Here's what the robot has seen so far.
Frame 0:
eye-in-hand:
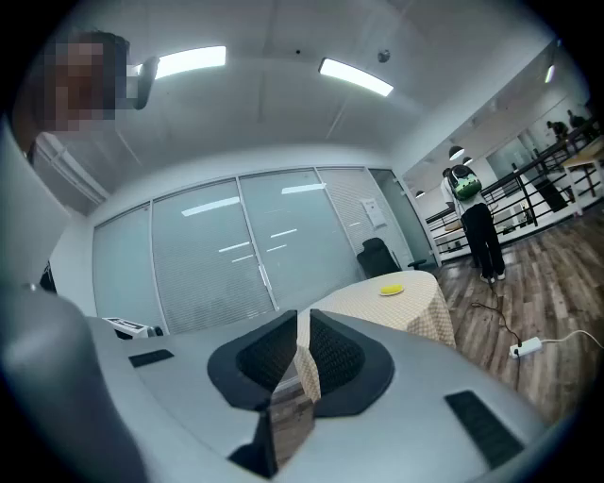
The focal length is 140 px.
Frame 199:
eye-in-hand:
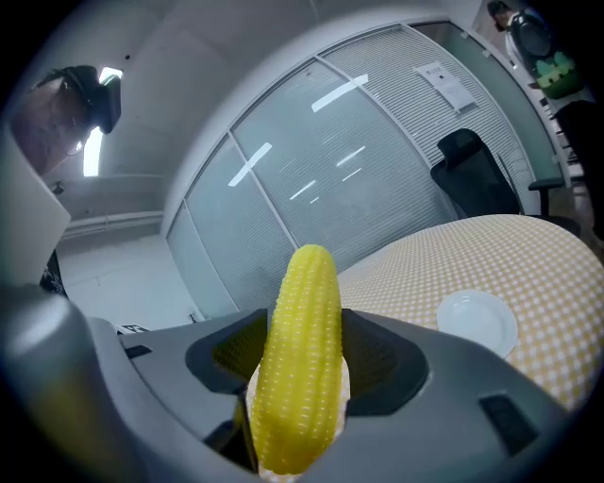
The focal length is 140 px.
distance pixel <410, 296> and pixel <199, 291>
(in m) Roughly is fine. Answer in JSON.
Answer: {"result_m": 2.4}
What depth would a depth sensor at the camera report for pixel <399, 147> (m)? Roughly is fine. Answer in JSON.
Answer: {"result_m": 0.7}
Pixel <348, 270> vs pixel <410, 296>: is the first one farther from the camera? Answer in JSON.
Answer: {"result": true}
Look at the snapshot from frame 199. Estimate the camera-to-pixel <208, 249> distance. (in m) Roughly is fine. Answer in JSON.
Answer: {"result_m": 1.5}
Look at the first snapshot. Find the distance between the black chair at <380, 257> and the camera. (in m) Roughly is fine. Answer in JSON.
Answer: {"result_m": 1.6}
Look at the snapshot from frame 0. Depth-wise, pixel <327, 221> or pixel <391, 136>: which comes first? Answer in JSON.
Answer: {"result": "pixel <327, 221>"}
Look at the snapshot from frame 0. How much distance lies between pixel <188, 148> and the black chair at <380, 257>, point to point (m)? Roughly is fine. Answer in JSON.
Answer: {"result_m": 2.9}
